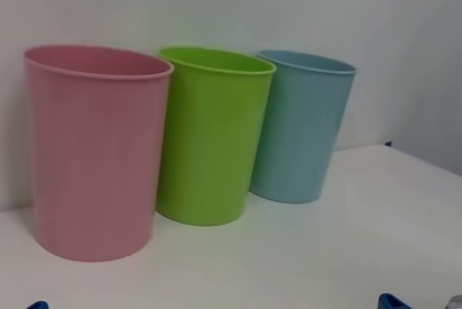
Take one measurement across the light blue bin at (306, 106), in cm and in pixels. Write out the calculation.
True span ≈ 25.0 cm
Edge pixels: (283, 202), (308, 54)
Apparent span = √((308 − 283)² + (202 − 54)²) = 150 px
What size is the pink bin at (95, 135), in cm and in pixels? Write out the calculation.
True span ≈ 25.7 cm
Edge pixels: (98, 47), (98, 260)
Apparent span = 260 − 47 = 213 px
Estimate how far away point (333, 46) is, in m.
0.82
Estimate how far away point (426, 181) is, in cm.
87.0
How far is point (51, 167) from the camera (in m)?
0.46
